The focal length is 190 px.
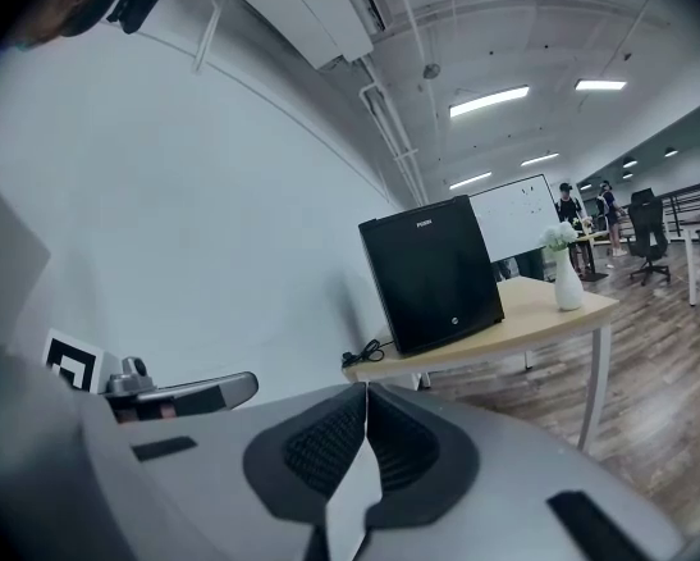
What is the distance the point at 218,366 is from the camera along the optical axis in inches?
15.05

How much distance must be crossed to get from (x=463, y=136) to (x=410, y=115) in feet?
5.86

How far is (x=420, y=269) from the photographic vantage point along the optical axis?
2.023ft

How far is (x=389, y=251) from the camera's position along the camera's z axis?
0.63 m

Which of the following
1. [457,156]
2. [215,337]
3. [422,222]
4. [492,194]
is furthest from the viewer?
[457,156]

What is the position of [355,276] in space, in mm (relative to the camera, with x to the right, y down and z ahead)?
(30, -27, 1129)

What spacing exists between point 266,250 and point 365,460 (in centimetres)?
91.4

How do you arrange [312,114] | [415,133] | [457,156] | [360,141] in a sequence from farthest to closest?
1. [457,156]
2. [415,133]
3. [360,141]
4. [312,114]

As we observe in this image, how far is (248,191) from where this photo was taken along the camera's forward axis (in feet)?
2.06

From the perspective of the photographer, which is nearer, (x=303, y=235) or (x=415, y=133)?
(x=303, y=235)

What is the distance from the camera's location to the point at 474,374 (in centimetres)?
144.6

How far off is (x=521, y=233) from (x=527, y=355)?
5.294ft

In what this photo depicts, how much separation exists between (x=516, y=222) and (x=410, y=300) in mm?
2445

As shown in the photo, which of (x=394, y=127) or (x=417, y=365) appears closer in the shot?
(x=417, y=365)

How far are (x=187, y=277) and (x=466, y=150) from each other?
6207 millimetres

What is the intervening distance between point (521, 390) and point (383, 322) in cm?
117.2

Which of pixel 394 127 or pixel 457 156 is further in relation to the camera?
pixel 457 156

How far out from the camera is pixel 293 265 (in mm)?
720

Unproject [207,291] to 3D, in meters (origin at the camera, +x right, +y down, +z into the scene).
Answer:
(-0.351, 0.024, 0.423)

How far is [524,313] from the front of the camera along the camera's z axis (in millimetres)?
585

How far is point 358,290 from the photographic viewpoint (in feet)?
3.66

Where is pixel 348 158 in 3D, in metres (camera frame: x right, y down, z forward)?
(-0.029, -1.194, 1.717)

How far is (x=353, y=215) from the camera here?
1.43m
